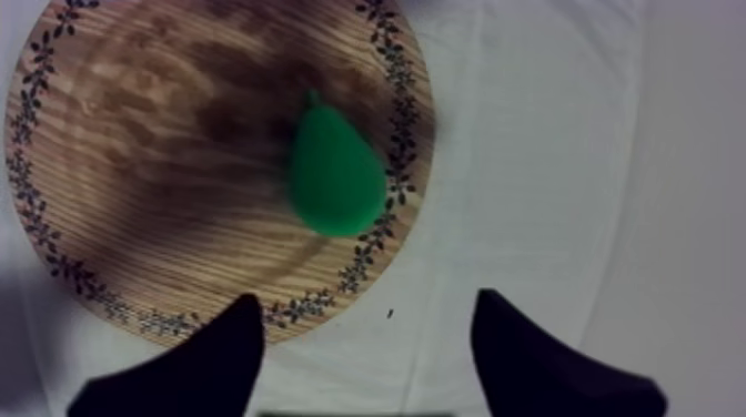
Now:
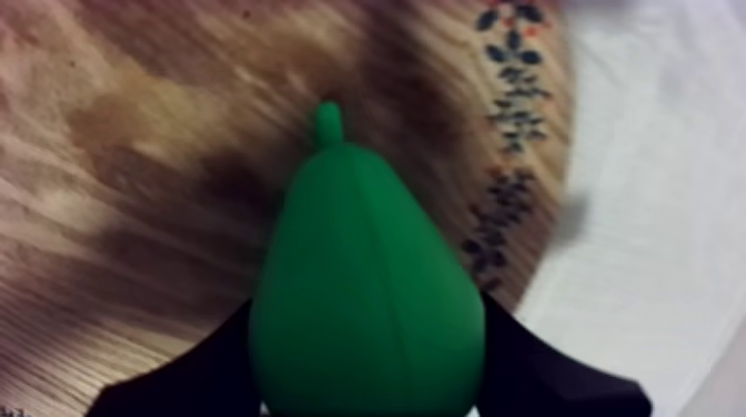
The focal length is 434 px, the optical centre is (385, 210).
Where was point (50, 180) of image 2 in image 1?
[186, 146]
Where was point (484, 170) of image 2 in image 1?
[390, 101]
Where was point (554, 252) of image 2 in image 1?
[442, 138]
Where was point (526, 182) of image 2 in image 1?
[412, 103]
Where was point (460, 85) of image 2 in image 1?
[369, 67]
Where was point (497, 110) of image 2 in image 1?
[389, 74]
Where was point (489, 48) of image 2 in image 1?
[378, 48]
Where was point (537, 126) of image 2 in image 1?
[410, 77]
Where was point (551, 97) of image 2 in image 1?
[412, 62]
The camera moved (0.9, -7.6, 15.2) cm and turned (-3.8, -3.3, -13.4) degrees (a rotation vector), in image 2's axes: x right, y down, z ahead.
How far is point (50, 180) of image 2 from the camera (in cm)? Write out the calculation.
In image 1: (186, 146)
Lens distortion: too large to triangulate
Estimated depth ~ 10.8 cm
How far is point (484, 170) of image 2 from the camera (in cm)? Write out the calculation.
In image 1: (390, 101)
Lens distortion: small
Without the rotation = (390, 101) rotated by (3.8, 3.3, 13.4) degrees = (444, 77)
Shift in y = 77 - 170 = -93 px
Pixels from centre = 77 - 210 = -133 px
Depth = (focal length * move down - pixels from centre * move ahead) / shift = (434 * (-7.6) - (-133) * 15.2) / (-93) = (-3298.4 - (-2021.6)) / (-93) = -1276.8 / (-93) = 13.7 cm
